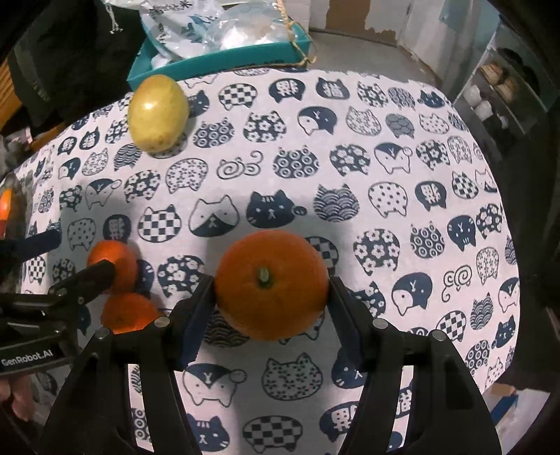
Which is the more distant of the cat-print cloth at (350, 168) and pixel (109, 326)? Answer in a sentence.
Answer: Depth comparison of the cat-print cloth at (350, 168) and pixel (109, 326): the farther is the cat-print cloth at (350, 168).
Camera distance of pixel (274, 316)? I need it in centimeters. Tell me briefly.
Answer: Pixel (274, 316) appears at a camera distance of 9 centimeters.
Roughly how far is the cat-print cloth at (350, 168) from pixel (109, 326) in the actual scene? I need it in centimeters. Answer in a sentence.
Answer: Measured in 3D, the distance from the cat-print cloth at (350, 168) to pixel (109, 326) is 24 centimeters.
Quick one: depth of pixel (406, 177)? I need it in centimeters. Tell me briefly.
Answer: The distance from the camera to pixel (406, 177) is 18 centimeters.
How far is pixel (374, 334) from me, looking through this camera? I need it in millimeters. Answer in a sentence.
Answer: The estimated depth of pixel (374, 334) from the camera is 65 millimeters.
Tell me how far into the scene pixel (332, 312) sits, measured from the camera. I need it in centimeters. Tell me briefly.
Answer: Pixel (332, 312) sits 10 centimeters from the camera.
